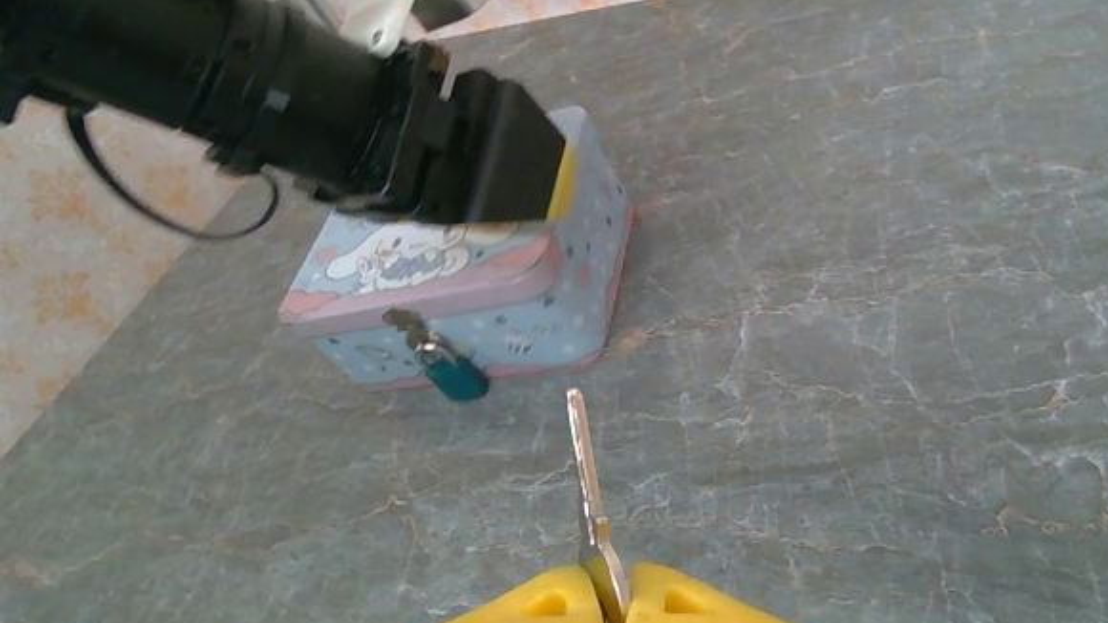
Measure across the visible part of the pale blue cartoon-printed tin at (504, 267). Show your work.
True span ≈ 19.3 cm
Edges: (323, 351), (628, 210)
Span in the image = sqrt((628 - 323)^2 + (351 - 210)^2) = 336 px
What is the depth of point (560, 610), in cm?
8.0
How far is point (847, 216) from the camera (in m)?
0.38
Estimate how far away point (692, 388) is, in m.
0.36
